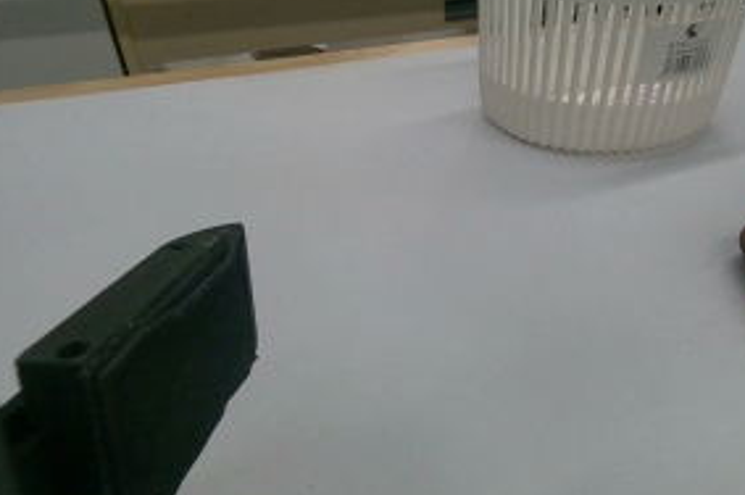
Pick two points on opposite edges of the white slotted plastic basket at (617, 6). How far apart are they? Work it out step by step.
Physical size ≈ 13.6 cm
Edges: (480, 23), (741, 23)
Size in the image = 741 - 480 = 261 px
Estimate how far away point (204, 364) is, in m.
0.074
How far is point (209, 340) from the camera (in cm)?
7.5
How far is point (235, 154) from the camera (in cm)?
30.8
